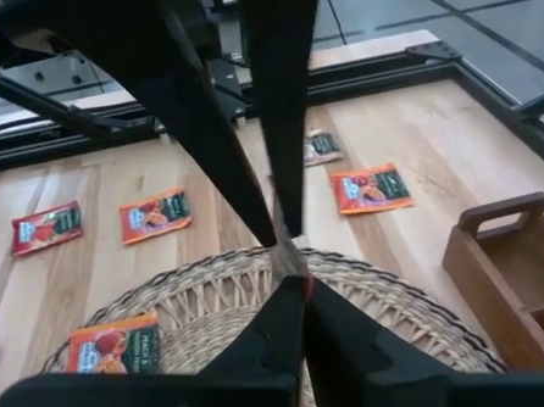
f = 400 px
[request] If a push sent the red tea sachet near <372, 190> sliding away from the red-orange square tea sachet near <157, 215>, which direction would it head from the camera's viewpoint, left or right?
(1) right (2) left
[reply] 1
[request] Which direction, left or right, would a camera pan that heads toward the red-orange square tea sachet near <157, 215>?
(1) right (2) left
[reply] 2
